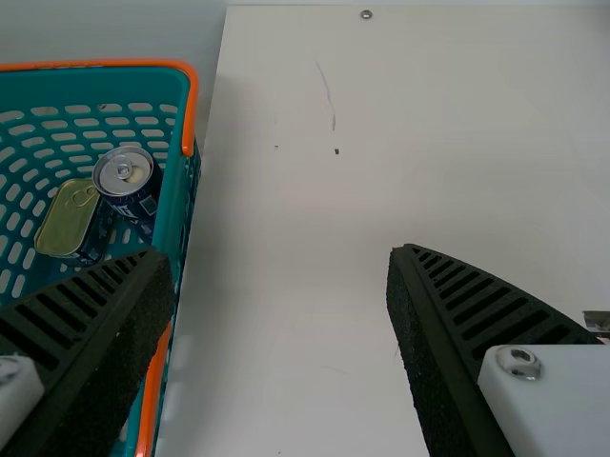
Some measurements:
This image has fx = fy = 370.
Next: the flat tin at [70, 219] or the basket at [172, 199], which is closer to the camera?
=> The basket
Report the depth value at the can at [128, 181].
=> 33.3 centimeters
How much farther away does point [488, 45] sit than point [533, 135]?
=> 5.9 centimeters
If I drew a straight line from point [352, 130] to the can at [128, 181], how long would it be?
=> 21.6 centimeters
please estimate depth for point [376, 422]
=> 25.4 centimeters
